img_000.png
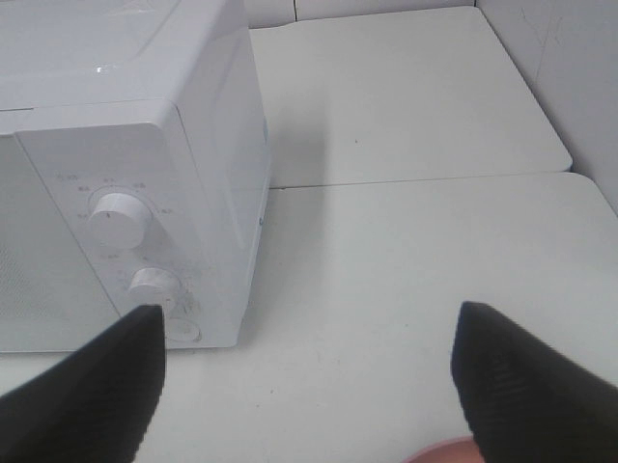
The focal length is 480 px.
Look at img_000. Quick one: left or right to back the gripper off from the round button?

Right

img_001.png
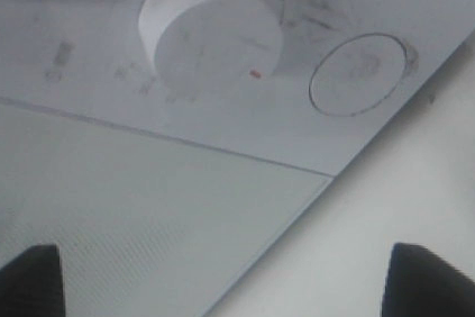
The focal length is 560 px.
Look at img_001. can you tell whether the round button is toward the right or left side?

Right

